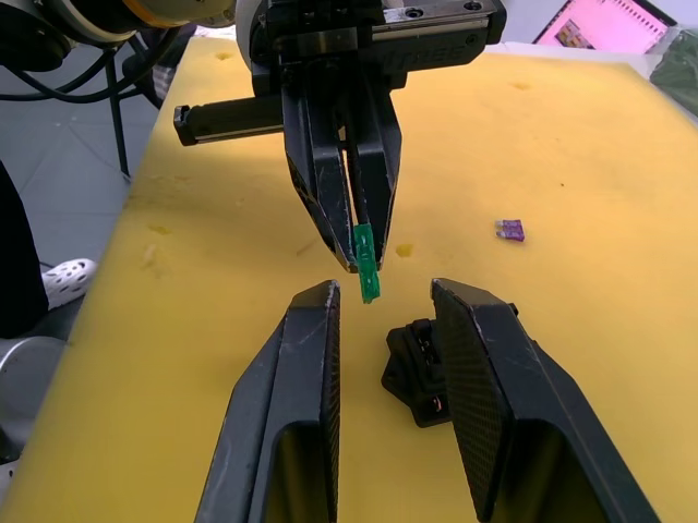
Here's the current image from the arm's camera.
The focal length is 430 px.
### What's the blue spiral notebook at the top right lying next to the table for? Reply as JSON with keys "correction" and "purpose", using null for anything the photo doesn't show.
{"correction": "The spiral notebook is pink, not blue.", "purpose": null}

### How much distance separates the camera from the surface at (x=336, y=224)? Round it.
5in

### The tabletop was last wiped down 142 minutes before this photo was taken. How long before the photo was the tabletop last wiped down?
142 minutes

### What's the z-distance of the surface at (x=508, y=342) from the camera? Round it.
3in

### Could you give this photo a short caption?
Two robot grippers over a yellow tabletop

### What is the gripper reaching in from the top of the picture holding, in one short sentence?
It is pinching a small, translucent green piece between its fingertips.

### Checking: how far is the surface at (x=88, y=301) from my camera right now? Round it.
9in

